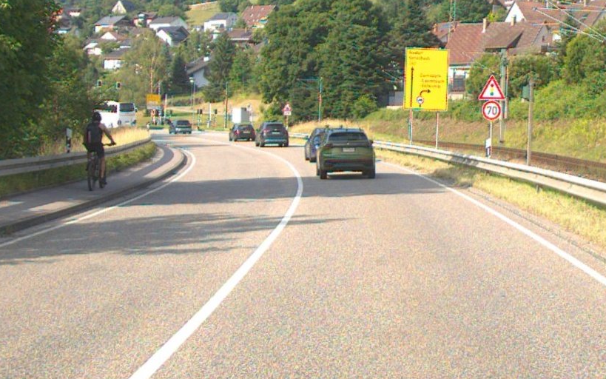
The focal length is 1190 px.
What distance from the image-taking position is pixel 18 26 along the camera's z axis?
27241 millimetres

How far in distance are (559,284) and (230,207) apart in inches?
477

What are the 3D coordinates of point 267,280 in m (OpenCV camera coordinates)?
(-0.34, 0.84, 11.82)

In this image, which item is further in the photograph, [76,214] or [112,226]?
[76,214]

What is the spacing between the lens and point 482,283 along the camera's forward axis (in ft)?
37.4

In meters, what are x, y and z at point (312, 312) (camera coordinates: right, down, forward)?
(0.08, 0.93, 9.66)

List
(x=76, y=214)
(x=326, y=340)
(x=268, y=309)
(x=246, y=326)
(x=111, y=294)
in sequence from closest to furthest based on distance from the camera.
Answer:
(x=326, y=340)
(x=246, y=326)
(x=268, y=309)
(x=111, y=294)
(x=76, y=214)

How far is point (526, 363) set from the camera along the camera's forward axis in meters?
7.54

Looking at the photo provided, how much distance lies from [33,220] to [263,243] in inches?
247

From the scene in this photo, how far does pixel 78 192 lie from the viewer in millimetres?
26089

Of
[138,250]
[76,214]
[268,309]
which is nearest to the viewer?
[268,309]

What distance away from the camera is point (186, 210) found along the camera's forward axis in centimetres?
2196

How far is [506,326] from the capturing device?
356 inches

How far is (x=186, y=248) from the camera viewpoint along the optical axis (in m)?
15.1

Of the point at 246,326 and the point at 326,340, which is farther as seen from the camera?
the point at 246,326

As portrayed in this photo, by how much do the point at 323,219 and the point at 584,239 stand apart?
206 inches

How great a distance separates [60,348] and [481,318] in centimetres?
314

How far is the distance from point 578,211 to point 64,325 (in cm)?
1019

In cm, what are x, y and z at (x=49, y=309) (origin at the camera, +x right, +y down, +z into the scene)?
(-208, 93, 1018)

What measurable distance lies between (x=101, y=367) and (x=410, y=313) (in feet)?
9.60

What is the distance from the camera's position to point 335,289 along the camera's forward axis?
11.1 metres

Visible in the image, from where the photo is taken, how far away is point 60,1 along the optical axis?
1189 inches
